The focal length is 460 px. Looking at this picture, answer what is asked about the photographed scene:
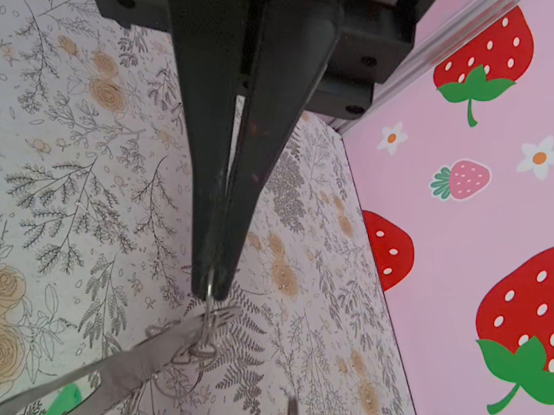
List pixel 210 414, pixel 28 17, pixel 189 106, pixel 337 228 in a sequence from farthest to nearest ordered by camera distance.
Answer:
1. pixel 337 228
2. pixel 28 17
3. pixel 210 414
4. pixel 189 106

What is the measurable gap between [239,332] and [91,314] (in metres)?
0.147

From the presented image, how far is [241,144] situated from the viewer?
0.124 meters

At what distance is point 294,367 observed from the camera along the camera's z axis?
47.6 centimetres

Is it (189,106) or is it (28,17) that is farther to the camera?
(28,17)

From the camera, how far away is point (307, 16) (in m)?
0.120

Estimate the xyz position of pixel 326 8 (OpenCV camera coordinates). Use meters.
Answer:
(0.014, -0.049, 0.121)

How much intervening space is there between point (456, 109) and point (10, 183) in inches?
27.09

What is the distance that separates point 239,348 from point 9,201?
223 millimetres

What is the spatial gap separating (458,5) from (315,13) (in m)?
0.799

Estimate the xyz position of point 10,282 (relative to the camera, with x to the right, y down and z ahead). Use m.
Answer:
(-0.175, 0.046, 0.309)

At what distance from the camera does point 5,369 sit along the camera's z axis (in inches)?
11.05

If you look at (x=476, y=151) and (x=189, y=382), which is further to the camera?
(x=476, y=151)

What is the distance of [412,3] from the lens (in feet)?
0.458

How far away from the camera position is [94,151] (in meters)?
0.416

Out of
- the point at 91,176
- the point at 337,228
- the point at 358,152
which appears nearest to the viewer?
the point at 91,176

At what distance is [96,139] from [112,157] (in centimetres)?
2.1

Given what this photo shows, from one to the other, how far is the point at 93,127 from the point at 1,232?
0.459 ft

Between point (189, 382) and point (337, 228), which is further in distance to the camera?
point (337, 228)

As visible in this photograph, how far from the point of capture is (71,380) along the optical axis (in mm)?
295

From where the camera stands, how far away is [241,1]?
0.119 m

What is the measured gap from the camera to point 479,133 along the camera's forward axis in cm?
73.8

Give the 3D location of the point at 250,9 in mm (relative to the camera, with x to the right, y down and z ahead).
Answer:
(-7, -49, 122)
